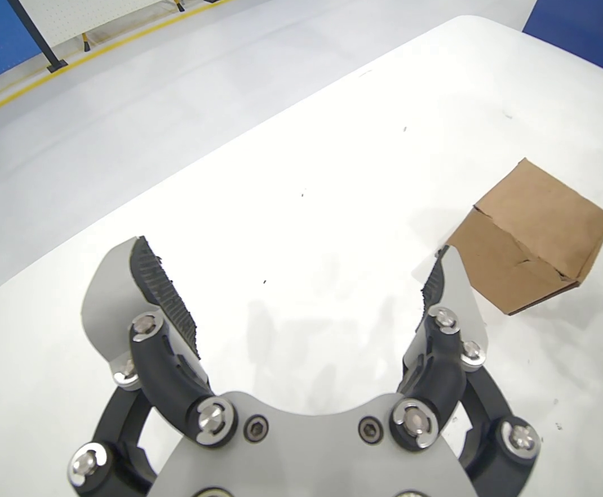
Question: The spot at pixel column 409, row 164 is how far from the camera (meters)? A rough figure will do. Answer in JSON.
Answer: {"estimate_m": 0.32}

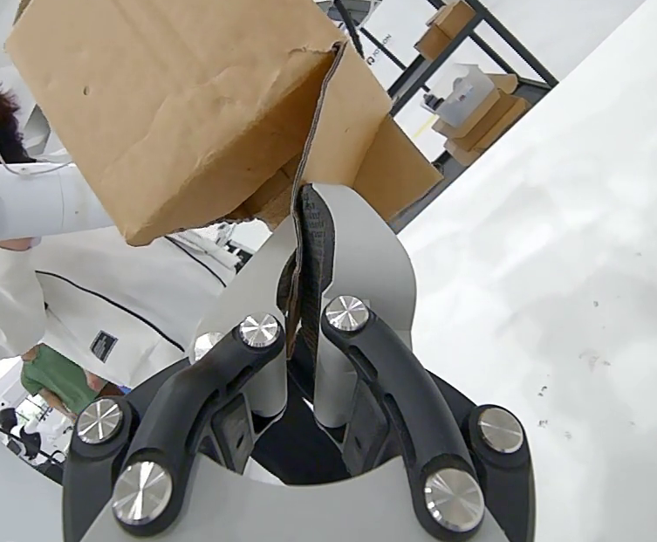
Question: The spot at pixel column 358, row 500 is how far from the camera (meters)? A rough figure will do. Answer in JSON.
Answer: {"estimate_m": 0.07}

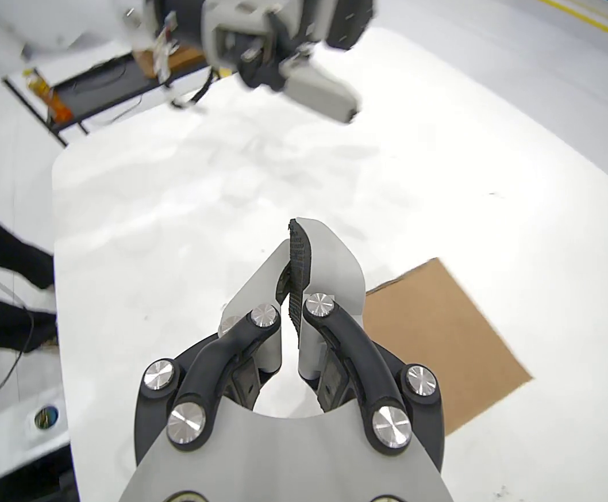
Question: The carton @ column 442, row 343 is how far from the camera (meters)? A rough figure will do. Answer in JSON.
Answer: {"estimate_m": 0.23}

